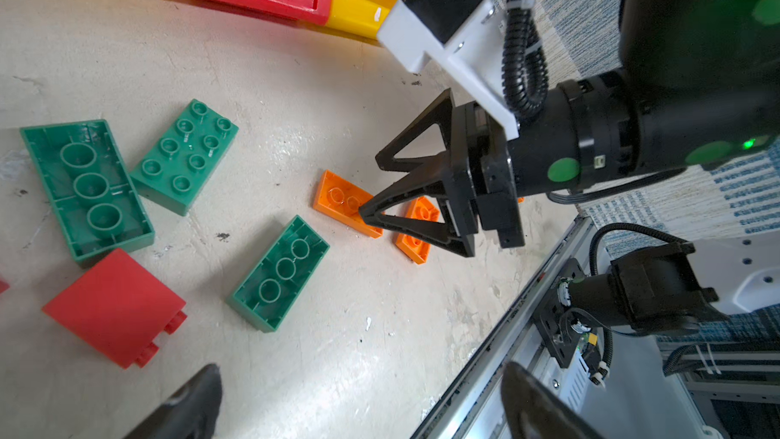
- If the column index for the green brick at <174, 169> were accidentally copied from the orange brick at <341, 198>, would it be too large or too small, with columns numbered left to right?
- too large
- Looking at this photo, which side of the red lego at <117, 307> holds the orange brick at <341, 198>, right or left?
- right
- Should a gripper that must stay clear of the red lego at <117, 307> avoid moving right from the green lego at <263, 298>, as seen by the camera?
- no
